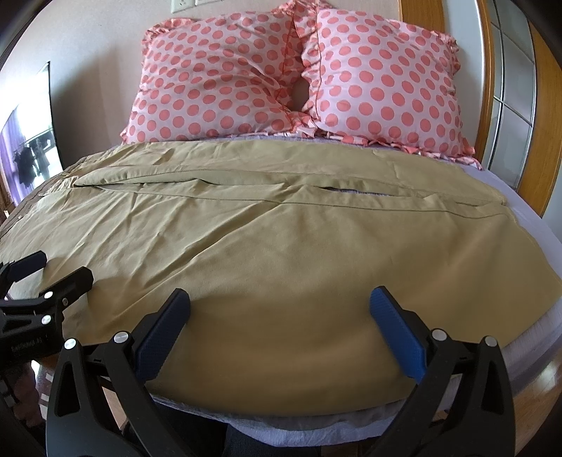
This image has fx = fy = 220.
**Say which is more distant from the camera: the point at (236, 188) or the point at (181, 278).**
the point at (236, 188)

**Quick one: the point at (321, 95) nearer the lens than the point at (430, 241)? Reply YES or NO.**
NO

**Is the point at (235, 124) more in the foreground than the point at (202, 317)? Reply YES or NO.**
NO

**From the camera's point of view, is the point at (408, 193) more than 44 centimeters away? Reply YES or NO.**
NO

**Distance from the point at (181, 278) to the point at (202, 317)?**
3.2 centimeters

